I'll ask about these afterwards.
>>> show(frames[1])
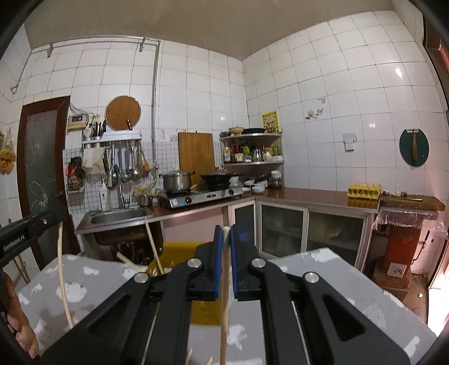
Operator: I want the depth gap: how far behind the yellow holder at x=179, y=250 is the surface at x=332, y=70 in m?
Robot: ~0.92 metres.
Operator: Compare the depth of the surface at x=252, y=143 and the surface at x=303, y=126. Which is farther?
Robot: The surface at x=252, y=143.
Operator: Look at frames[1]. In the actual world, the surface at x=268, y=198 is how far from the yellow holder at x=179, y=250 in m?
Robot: ~1.27 metres.
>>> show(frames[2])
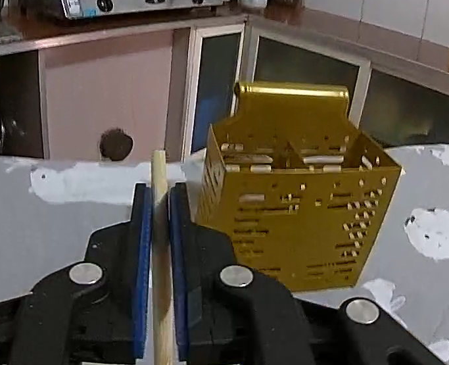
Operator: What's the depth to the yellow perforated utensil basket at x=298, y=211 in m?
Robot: ~0.31 metres.
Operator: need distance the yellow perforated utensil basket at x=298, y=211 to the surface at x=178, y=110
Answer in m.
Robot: ~1.27 metres.
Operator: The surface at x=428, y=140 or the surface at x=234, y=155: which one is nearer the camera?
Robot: The surface at x=234, y=155.
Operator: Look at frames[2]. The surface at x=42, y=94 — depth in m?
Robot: ~1.02 metres.
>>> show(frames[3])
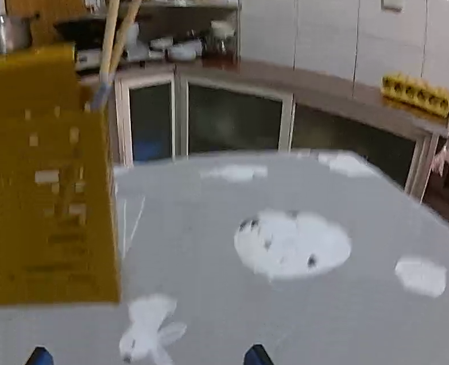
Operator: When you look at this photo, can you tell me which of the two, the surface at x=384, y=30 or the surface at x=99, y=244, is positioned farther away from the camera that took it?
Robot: The surface at x=384, y=30.
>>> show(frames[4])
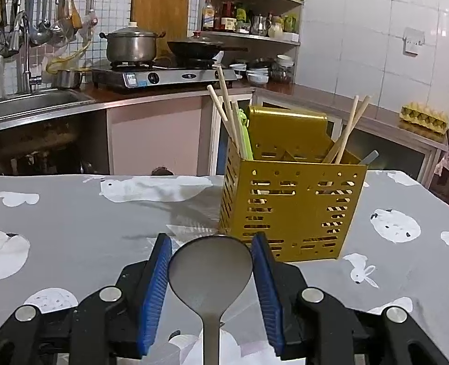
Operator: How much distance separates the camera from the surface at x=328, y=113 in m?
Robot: ~1.33 metres.
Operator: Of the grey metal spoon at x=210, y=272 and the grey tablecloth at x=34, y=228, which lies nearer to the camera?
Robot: The grey metal spoon.
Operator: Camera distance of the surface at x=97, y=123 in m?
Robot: ~1.04 metres.
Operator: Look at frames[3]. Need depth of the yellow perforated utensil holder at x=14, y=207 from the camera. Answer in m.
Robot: ~0.18 metres.
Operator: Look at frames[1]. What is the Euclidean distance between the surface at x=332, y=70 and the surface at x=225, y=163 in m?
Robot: ~1.65 metres.
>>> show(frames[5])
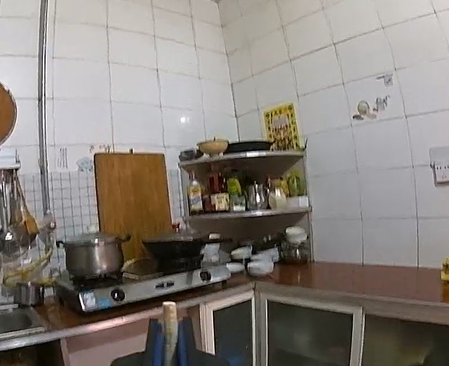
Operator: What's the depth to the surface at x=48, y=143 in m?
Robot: ~1.54 metres.
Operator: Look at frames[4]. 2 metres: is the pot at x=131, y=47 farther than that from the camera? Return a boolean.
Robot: False
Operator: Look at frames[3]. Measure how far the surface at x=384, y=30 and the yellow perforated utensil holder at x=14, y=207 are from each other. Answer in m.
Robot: ~1.70 metres.
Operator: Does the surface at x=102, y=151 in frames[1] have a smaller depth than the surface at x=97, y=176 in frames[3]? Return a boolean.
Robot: False
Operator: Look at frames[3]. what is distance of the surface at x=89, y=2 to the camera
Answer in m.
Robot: ~1.61 metres.
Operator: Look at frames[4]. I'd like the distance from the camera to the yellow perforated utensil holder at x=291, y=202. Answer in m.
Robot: ~0.30 metres.
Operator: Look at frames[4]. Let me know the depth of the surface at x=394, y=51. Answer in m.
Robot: ~1.44 metres.
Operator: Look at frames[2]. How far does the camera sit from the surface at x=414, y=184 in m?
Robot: ~0.54 metres.
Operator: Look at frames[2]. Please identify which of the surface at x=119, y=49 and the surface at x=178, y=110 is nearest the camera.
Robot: The surface at x=119, y=49.
